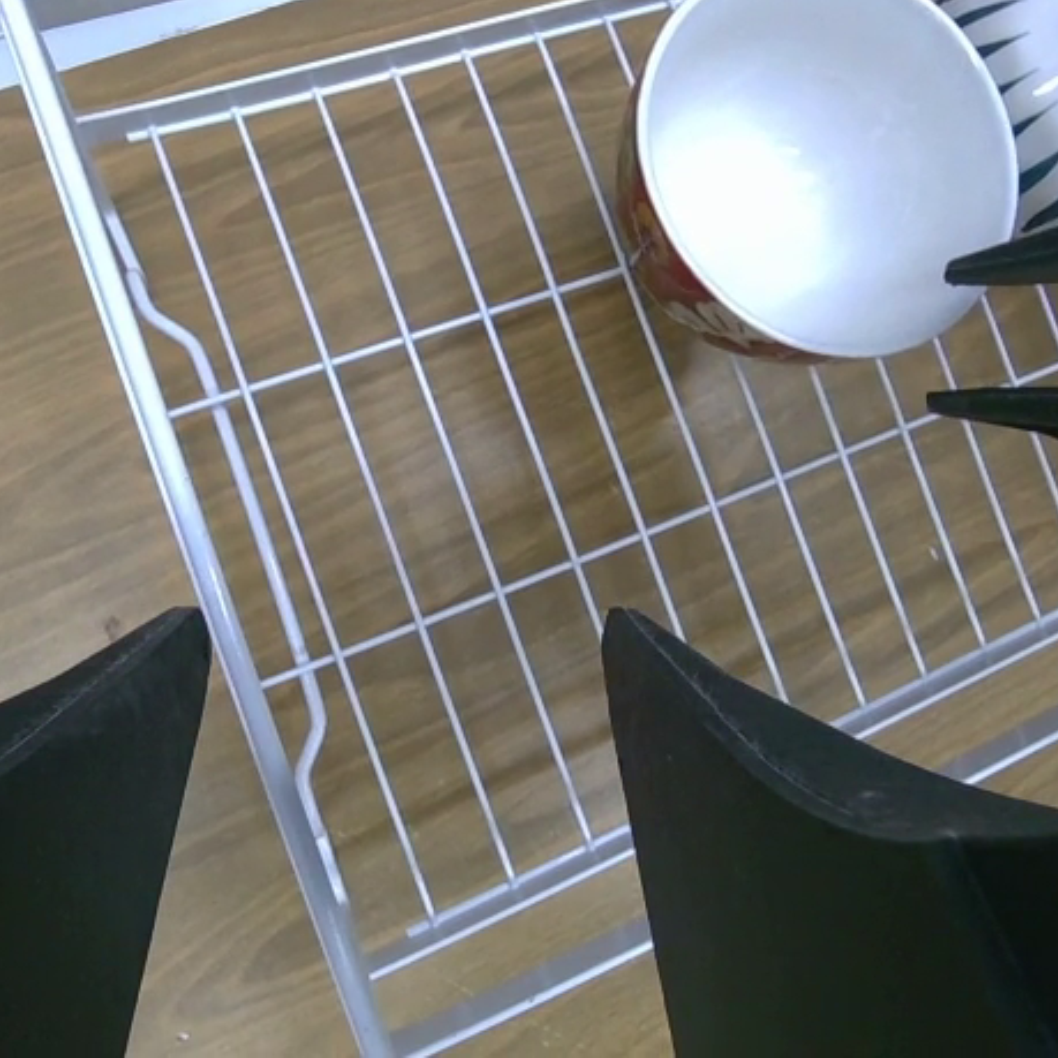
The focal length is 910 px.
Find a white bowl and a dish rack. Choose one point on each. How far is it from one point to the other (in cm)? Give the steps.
White bowl: at (826, 134), depth ~ 28.2 cm
Dish rack: at (865, 552), depth ~ 36.0 cm
Offset across the image ~ 14.3 cm
Depth offset = 36.0 - 28.2 = 7.8 cm
Straight-line distance = sqrt(offset across the image**2 + depth offset**2) = sqrt(14.3**2 + 7.8**2) = 16.3 cm
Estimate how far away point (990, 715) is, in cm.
36.4
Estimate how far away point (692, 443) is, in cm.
34.9
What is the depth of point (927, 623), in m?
0.363
